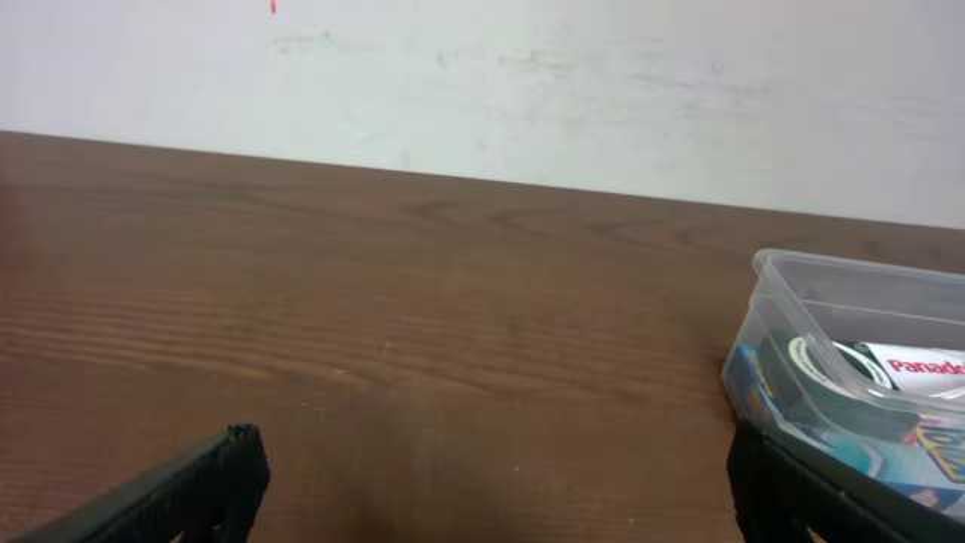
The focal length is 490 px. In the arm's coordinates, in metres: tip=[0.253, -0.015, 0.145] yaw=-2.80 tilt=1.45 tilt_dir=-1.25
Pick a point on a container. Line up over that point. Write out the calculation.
Container: at (846, 367)
Going straight down, the gripper lands: below the picture
Offset right in the picture ≈ 0.188 m
Offset up in the picture ≈ 0.113 m
Picture right, in the arm's axes = (cos(yaw), sin(yaw)) = (cos(-2.80), sin(-2.80)) = (-0.942, -0.335)
Picture up, in the arm's axes = (-sin(yaw), cos(yaw)) = (0.335, -0.942)
Move = offset right * picture right + offset up * picture up = 0.188 * (-0.942, -0.335) + 0.113 * (0.335, -0.942) = (-0.139, -0.169) m
New position = tip + move = (0.253, -0.015) + (-0.139, -0.169) = (0.114, -0.184) m
Distance to move = sqrt((-0.139)^2 + (-0.169)^2) = 0.219 m
Lined up already (within 0.02 m)? 0.219 >= 0.02, so no
